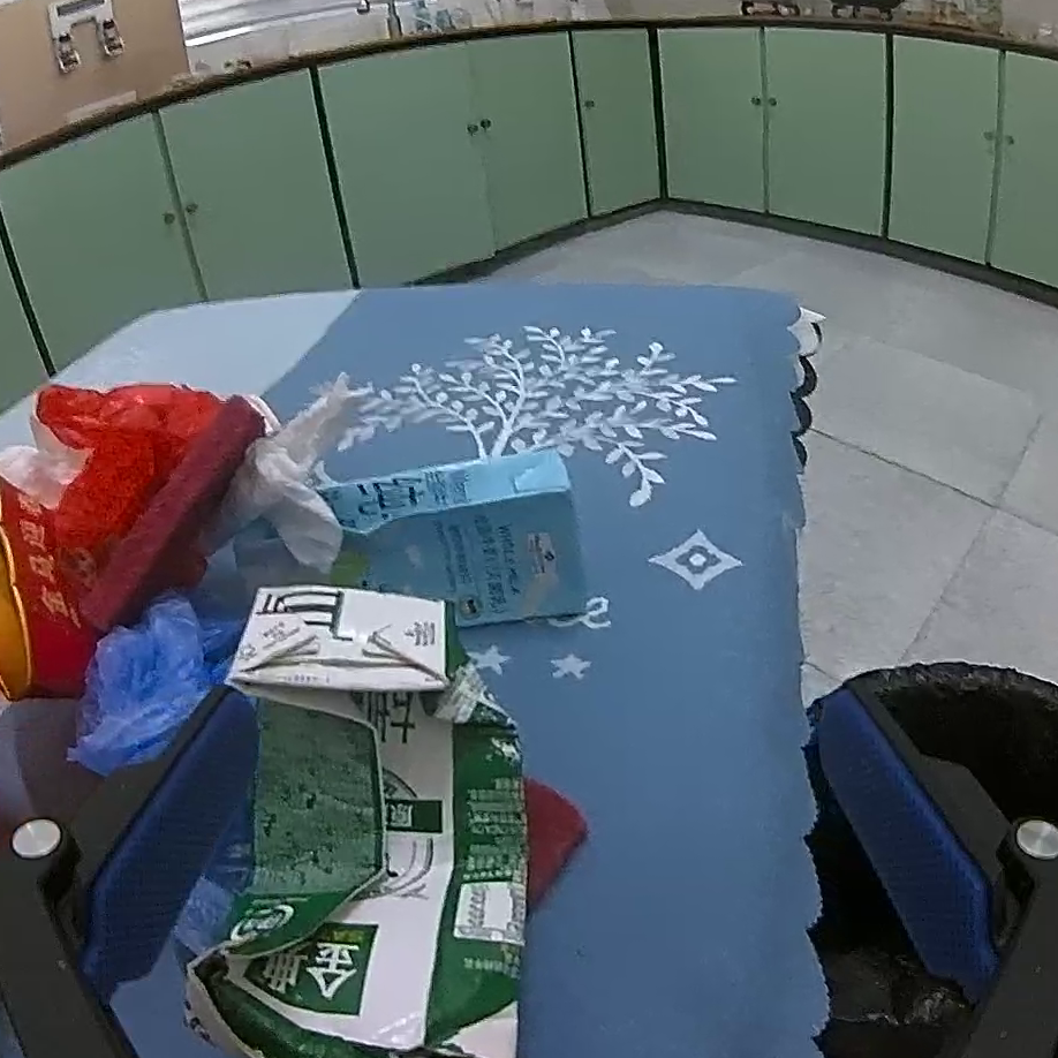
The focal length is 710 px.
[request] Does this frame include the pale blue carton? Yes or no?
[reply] yes
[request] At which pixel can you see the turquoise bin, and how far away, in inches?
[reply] The camera can't see the turquoise bin from here.
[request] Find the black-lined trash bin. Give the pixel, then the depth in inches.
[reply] <1035, 761>, 15.7 inches
